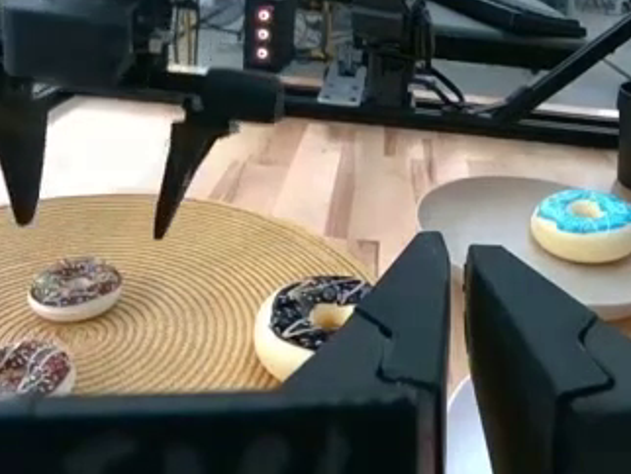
Query: Give the horizontal offset in the image from the fingertips to the white plate near 467,463. Measure in inches.
Result: right: 0.8
Query: How far laterally do the gripper fingers have to travel to be aligned with the light blue donut near 620,214? Measure in inches.
Result: right: 6.2
Query: sideways and vertical correction to aim the gripper at the dark chocolate donut near 332,290? Measure in inches.
Result: left: 2.1, down: 5.8
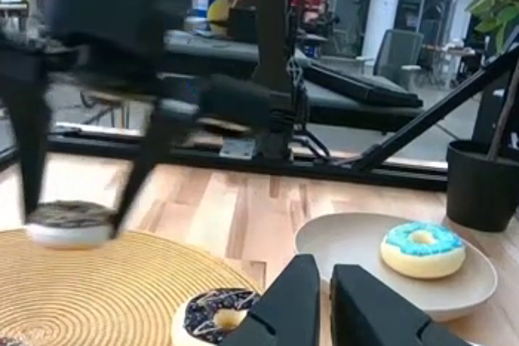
Query: Give the horizontal offset in the image from the fingertips to the light blue donut near 398,239. Measure in inches.
Result: right: 4.2
Query: How far laterally do the gripper fingers have to travel to be aligned with the dark chocolate donut near 220,299? Measure in inches.
Result: left: 2.4
